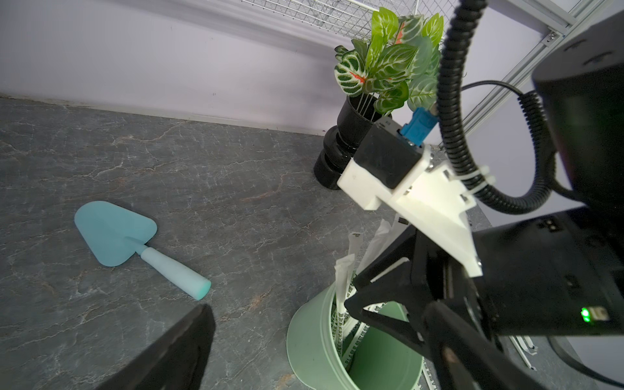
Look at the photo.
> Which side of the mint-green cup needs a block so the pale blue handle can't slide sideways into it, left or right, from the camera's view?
left
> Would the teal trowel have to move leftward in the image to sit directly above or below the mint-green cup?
no
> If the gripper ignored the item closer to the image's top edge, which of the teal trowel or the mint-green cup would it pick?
the mint-green cup
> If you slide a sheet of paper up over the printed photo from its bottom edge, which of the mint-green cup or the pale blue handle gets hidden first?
the mint-green cup
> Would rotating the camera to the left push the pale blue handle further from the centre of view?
no
